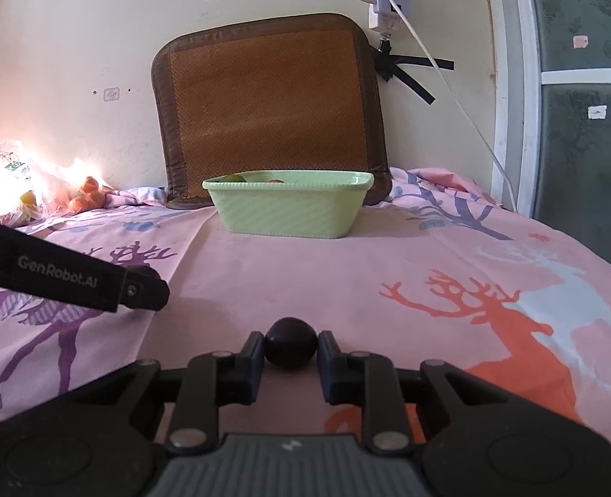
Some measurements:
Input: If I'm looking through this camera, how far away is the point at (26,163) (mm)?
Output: 463 mm
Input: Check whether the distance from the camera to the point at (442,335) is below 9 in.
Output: yes
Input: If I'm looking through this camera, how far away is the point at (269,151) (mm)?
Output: 560 mm
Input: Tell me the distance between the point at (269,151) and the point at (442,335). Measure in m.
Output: 0.458 m
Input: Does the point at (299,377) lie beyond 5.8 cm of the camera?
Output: yes
